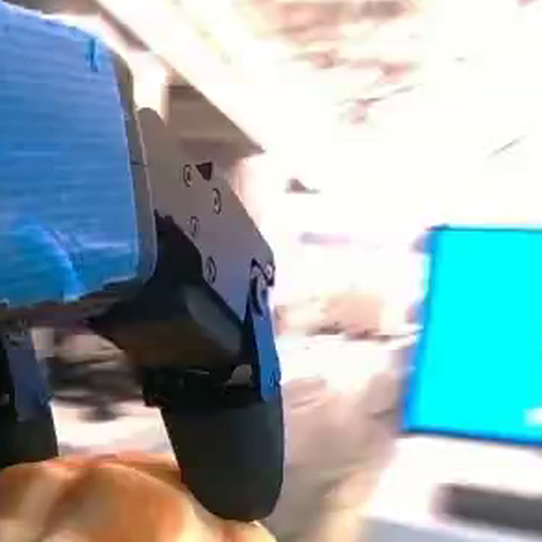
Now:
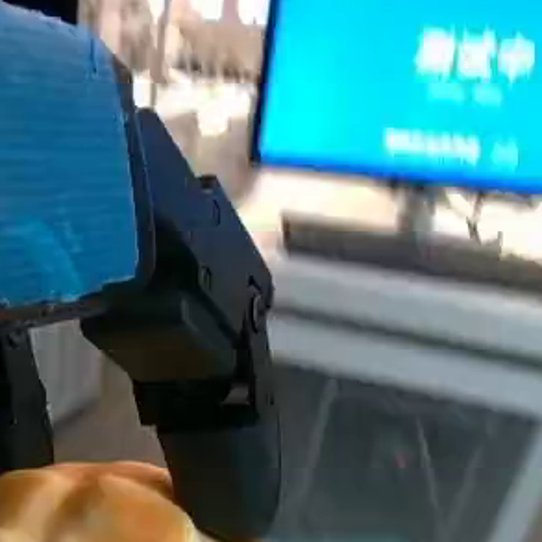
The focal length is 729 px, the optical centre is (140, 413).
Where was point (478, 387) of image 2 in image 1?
out of view
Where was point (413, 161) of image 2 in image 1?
out of view
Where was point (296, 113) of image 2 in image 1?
[442, 386]
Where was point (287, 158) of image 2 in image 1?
[441, 427]
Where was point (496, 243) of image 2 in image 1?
out of view
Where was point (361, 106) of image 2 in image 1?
[505, 381]
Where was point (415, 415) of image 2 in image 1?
out of view
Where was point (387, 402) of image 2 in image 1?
out of view
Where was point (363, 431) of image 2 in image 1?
out of view
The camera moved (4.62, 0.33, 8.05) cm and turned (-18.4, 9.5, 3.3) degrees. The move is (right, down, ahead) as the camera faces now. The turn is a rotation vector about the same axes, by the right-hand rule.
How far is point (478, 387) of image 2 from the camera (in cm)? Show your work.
Same point in image 1: out of view, so can't triangulate
Estimated depth ≈ 99.7 cm
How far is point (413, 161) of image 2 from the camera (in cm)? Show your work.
Same point in image 1: out of view, so can't triangulate
Estimated depth ≈ 109.2 cm
